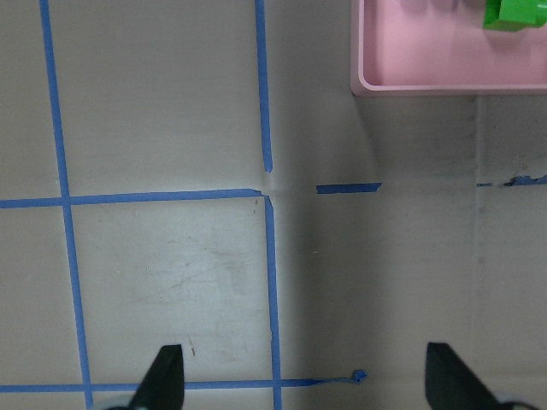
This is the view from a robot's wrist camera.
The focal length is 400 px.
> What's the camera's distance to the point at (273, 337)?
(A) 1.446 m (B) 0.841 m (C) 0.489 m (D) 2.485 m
(C)
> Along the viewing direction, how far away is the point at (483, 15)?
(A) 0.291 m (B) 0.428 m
(B)
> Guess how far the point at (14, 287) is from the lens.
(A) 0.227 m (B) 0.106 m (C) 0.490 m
(C)
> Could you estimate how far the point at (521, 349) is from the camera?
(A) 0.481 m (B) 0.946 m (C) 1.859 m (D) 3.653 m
(A)
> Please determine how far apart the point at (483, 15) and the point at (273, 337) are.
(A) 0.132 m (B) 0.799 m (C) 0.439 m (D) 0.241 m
(C)
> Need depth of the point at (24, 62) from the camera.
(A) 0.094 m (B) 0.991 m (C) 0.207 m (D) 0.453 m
(D)
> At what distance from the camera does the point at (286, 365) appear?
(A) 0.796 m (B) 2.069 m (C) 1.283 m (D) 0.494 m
(D)
